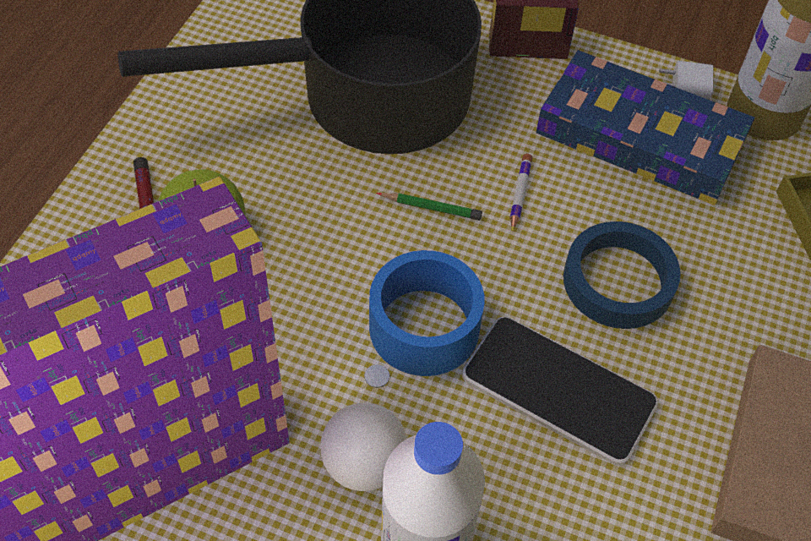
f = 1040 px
Relative to the camera, the box seen at 532,28 is deeper than the phone seen at 561,390 by 19.7 centimeters.
Going straight from the ball seen at 361,445 to the phone seen at 561,390 covers 18.9 centimeters.
Of the ball seen at 361,445 and the spot at 389,33, the more remote from the camera is the spot at 389,33.
Seen from the camera, the spot at 709,505 lies at a depth of 81.6 centimeters.
In this photo, of the spot at 66,96 and the spot at 256,485, the one closer to the camera is the spot at 256,485.
